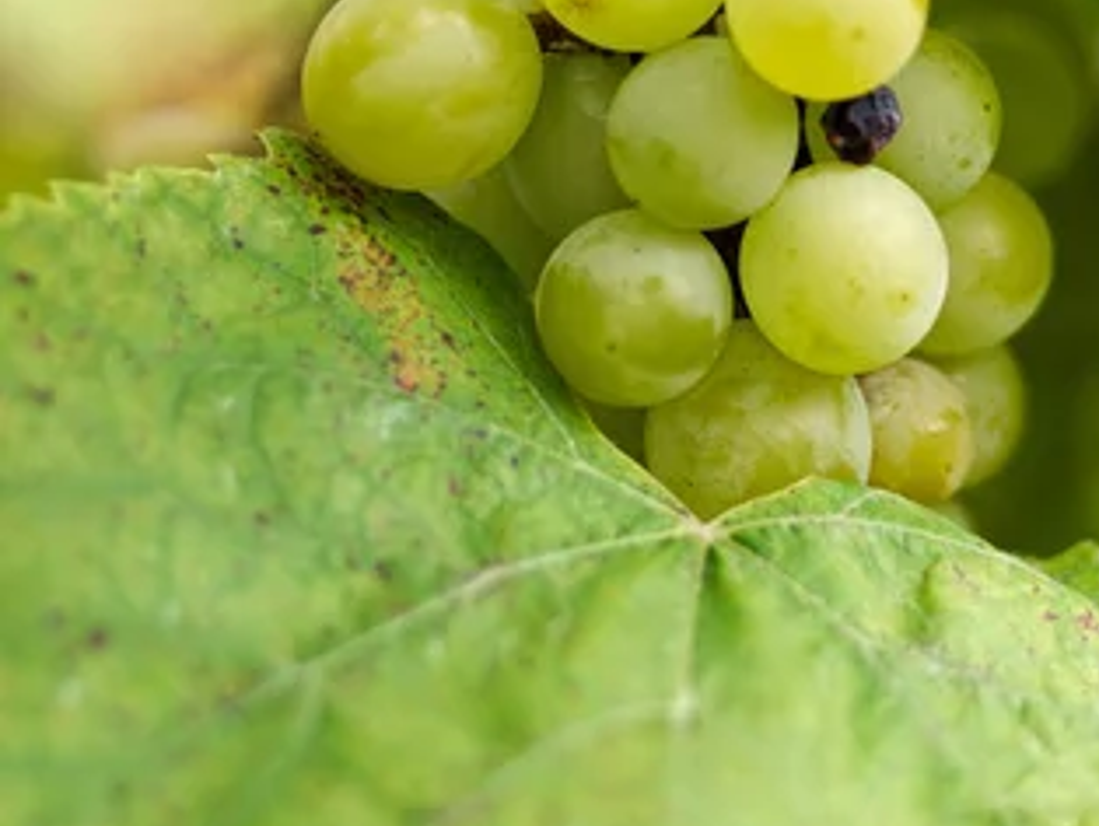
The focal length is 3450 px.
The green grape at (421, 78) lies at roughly 10 inches from the camera.
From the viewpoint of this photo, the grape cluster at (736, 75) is 10 inches away.
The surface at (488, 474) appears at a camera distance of 10 inches.
